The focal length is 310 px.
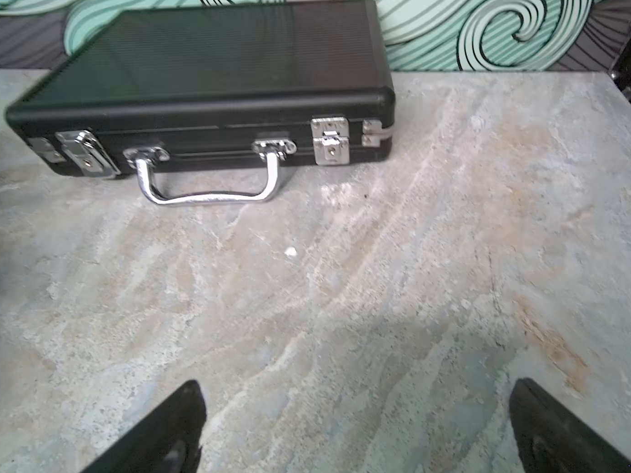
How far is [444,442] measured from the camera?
0.152 metres

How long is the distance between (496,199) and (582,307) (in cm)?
9.4

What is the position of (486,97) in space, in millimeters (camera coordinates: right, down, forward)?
(189, -144, 313)

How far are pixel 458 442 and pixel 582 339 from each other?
98mm

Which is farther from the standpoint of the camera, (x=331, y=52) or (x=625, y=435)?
(x=331, y=52)

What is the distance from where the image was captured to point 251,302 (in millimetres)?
210

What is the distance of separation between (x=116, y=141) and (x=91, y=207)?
0.056 meters

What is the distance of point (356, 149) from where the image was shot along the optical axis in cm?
25.2

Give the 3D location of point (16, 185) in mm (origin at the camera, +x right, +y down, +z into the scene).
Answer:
(-263, -44, 305)

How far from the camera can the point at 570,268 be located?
193 mm

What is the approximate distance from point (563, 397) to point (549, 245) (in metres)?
0.098

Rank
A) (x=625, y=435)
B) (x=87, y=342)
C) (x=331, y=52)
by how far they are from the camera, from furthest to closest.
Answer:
(x=331, y=52) > (x=87, y=342) > (x=625, y=435)

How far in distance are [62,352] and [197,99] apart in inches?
7.01

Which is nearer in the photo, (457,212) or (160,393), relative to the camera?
(160,393)

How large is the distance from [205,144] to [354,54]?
0.480 ft

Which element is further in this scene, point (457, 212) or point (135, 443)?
point (457, 212)

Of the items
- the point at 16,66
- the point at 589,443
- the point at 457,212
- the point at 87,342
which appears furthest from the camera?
the point at 16,66

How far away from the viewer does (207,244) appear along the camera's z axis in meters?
0.242

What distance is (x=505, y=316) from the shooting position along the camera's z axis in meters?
0.182

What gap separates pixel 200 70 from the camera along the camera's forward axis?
0.876ft

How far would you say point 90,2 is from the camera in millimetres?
420

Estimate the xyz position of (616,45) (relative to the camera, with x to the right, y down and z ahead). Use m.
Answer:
(0.371, -0.220, 0.326)

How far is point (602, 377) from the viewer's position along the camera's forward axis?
0.156 meters
